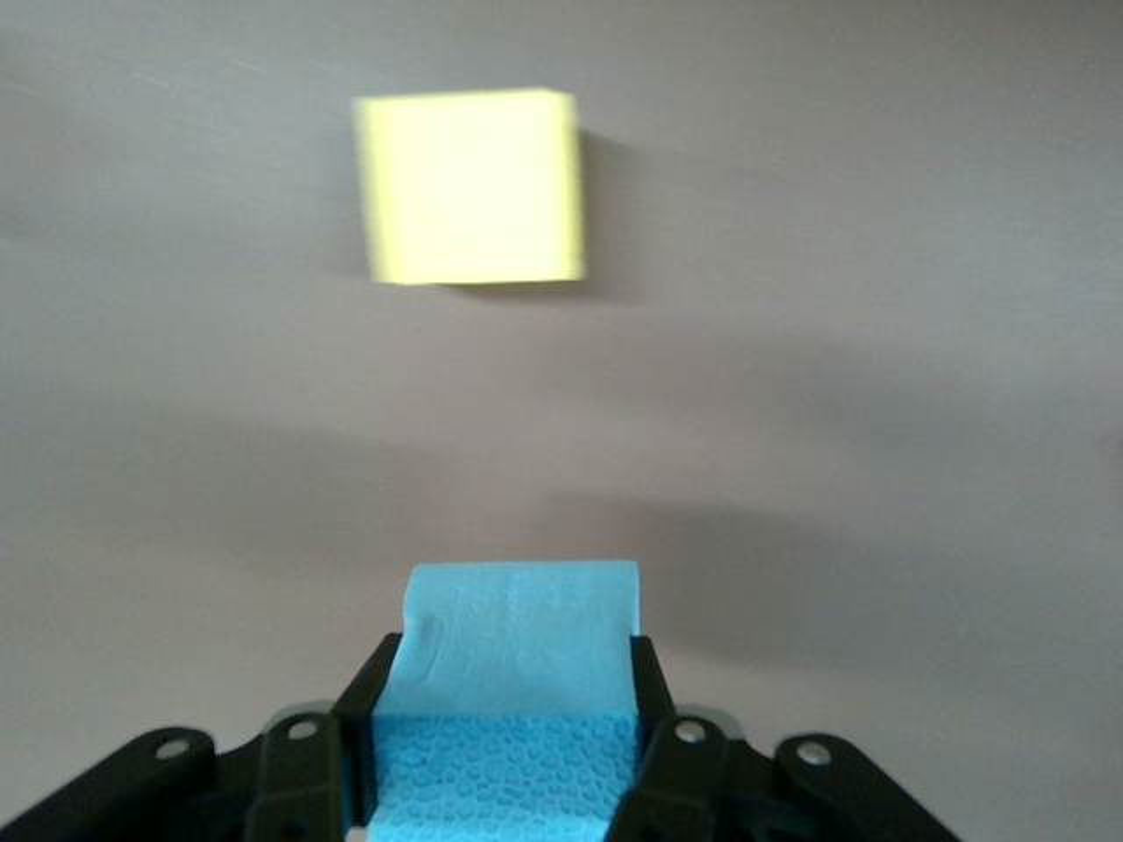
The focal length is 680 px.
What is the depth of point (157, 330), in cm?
31.0
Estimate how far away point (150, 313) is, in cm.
30.8
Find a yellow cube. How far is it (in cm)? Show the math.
Location: (469, 176)
Endpoints: (465, 93), (473, 283)
Span in pixels = sqrt((473 - 465)^2 + (283 - 93)^2) = 190 px
True span: about 6.0 cm
Depth = focal length * true span / span in pixels = 680 * 6.0 / 190 = 21.5 cm
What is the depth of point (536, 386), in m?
0.305
